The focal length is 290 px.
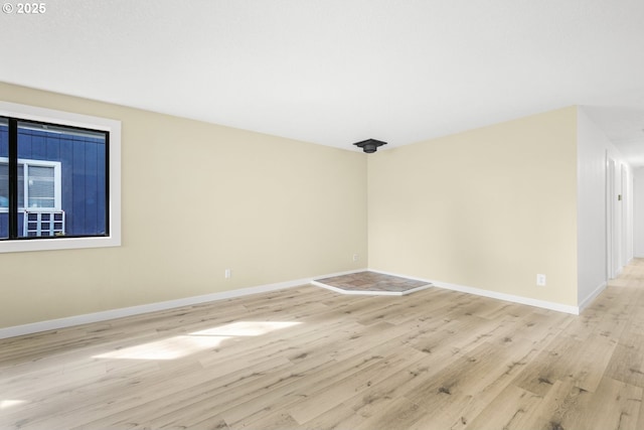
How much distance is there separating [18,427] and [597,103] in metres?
5.64

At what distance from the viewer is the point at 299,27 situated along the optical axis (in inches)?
78.7

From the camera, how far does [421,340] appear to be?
8.88 feet

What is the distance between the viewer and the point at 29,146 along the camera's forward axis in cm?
302

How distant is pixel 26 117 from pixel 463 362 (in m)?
4.66

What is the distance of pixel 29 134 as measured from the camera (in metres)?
3.02

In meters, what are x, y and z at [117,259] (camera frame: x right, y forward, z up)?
(-2.36, 3.33, -0.51)

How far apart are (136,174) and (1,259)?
142 centimetres

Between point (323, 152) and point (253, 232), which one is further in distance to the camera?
point (323, 152)

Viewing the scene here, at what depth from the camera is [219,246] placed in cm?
407

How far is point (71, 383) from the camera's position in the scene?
80.0 inches

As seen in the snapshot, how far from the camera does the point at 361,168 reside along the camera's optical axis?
588cm

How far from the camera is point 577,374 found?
6.95 ft

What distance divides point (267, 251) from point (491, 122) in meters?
3.74

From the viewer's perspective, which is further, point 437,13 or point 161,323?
point 161,323

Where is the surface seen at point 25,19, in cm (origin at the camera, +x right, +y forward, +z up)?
(-197, 191, 130)

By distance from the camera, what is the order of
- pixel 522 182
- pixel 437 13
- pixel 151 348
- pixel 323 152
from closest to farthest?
pixel 437 13 → pixel 151 348 → pixel 522 182 → pixel 323 152

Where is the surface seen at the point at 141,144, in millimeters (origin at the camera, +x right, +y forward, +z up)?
(-2181, 3482, 850)

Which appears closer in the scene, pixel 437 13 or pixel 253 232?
pixel 437 13

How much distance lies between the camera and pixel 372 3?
5.82ft

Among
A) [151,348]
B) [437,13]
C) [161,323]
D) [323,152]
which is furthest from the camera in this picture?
[323,152]

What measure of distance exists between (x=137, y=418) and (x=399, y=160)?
4977mm

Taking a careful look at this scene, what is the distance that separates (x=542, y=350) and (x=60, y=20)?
14.6 ft
